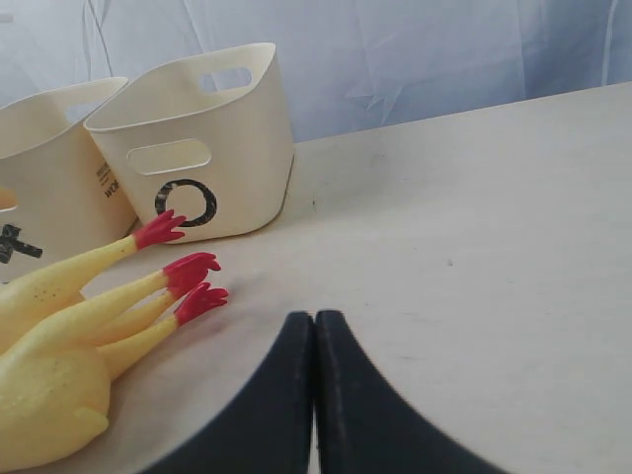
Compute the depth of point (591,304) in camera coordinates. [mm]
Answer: 336
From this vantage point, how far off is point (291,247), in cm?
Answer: 47.3
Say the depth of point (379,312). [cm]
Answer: 37.4
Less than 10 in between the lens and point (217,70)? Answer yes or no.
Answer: no
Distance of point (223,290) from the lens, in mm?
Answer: 418
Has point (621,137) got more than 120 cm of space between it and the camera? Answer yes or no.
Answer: no
